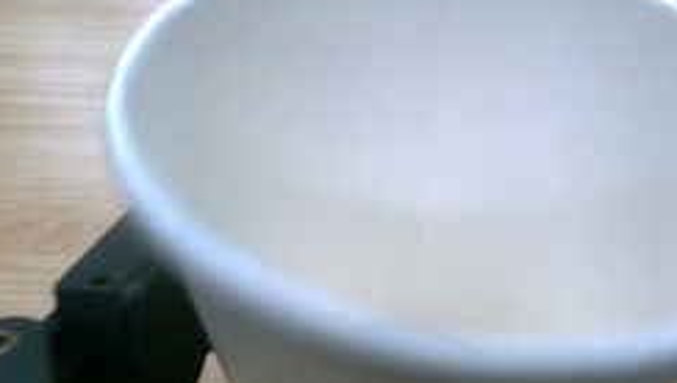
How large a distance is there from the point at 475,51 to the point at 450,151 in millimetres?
19

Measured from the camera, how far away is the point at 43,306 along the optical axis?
16.2 centimetres

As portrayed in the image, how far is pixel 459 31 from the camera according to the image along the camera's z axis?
0.10 meters

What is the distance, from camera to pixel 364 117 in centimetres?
10.4

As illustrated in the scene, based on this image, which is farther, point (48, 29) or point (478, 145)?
point (48, 29)

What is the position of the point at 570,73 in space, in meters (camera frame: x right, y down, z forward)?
(0.036, -0.018, 0.091)

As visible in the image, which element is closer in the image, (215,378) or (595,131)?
(595,131)

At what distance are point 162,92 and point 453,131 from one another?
0.171 feet

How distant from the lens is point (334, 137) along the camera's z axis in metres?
0.10

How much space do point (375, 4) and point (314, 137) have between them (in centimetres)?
2.4

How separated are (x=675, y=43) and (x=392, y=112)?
0.05m

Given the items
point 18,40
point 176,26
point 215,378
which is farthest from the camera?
point 18,40

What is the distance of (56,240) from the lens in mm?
180

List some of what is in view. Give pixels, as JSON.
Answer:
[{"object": "white paper cup", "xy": [461, 206]}]

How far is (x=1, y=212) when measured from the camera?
0.19 metres

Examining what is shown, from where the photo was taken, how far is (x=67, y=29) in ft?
0.93

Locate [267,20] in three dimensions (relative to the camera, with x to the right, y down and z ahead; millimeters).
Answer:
(-10, -25, 88)

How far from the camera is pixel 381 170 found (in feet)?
0.36
